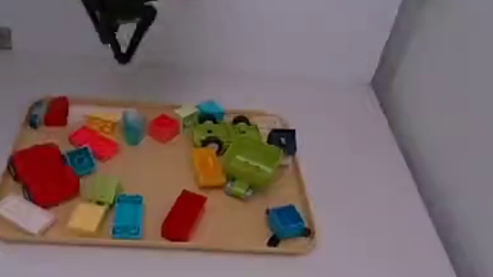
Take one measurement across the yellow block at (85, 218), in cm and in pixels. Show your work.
Physical size: about 3.8 cm
Endpoints: (79, 234), (92, 204)
Apparent size = sqrt((92 - 79)^2 + (234 - 204)^2) = 33 px
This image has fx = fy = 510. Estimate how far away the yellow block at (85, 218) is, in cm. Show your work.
Depth = focal length * physical size / apparent size = 510 * 3.8 / 33 = 58.7 cm
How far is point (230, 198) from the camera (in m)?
0.638
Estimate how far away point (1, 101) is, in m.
0.730
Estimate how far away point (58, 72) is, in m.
0.806
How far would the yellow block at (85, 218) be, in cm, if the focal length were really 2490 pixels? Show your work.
Depth = focal length * physical size / apparent size = 2490 * 3.8 / 33 = 286.7 cm
